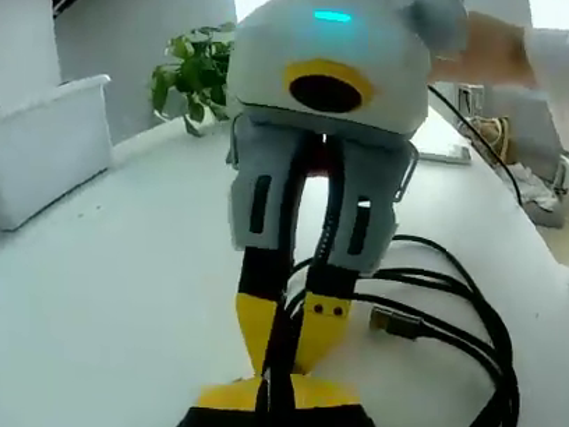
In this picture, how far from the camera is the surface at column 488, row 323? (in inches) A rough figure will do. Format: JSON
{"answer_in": 6}
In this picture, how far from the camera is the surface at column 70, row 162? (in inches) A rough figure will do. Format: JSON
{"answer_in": 21}
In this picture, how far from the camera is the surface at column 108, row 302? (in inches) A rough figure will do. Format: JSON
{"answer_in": 8}
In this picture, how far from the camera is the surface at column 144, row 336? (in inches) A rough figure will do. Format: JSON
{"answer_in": 7}
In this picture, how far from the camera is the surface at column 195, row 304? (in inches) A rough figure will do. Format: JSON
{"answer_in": 8}
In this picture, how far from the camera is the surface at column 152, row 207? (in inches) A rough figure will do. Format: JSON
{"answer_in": 15}
